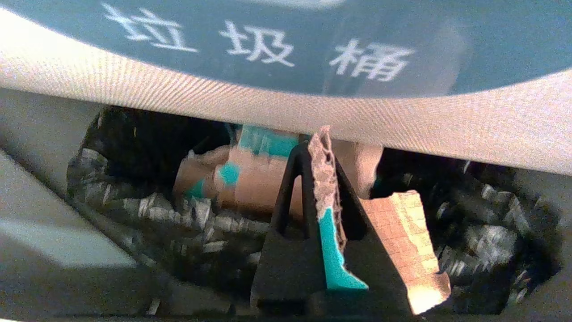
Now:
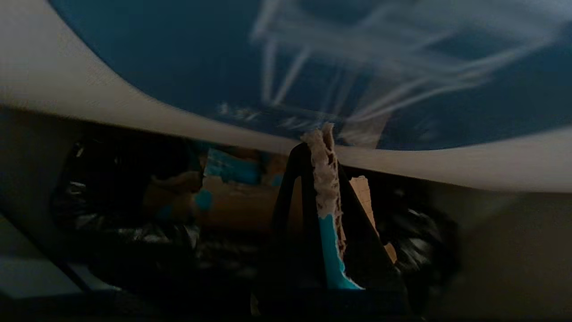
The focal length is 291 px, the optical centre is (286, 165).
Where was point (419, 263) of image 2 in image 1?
[492, 255]
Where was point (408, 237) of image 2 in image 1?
[482, 223]
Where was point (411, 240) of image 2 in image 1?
[486, 228]
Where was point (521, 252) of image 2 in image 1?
out of view
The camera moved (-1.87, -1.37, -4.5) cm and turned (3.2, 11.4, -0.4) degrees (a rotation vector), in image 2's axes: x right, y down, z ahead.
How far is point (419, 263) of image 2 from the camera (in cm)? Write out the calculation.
In image 1: (492, 255)
Lens distortion: small
Without the rotation = (492, 255) rotated by (-3.2, -11.4, 0.4) degrees = (417, 263)
Shift in x = 417 - 419 = -2 px, too small to triangulate
Depth by eye ~ 26.4 cm
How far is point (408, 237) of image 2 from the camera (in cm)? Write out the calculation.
In image 1: (482, 223)
Lens distortion: small
Without the rotation = (482, 223) rotated by (-3.2, -11.4, 0.4) degrees = (408, 234)
Shift in y = 234 - 237 = -3 px, too small to triangulate
Depth by eye ~ 26.6 cm
